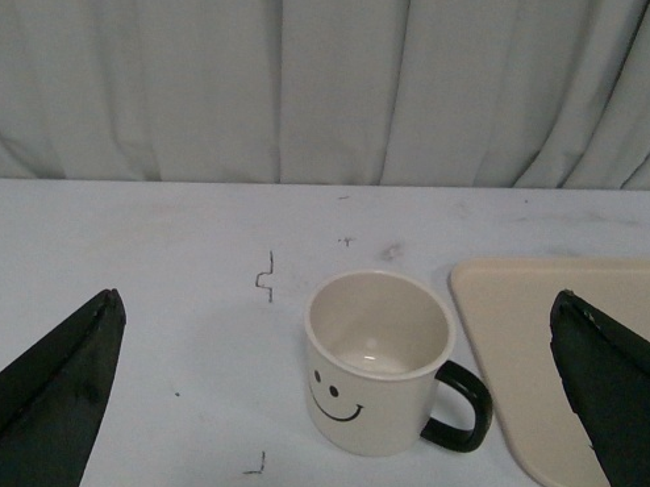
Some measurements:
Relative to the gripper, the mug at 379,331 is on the right.
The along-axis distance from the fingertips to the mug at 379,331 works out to 21.0cm.
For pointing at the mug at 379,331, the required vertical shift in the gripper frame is down.
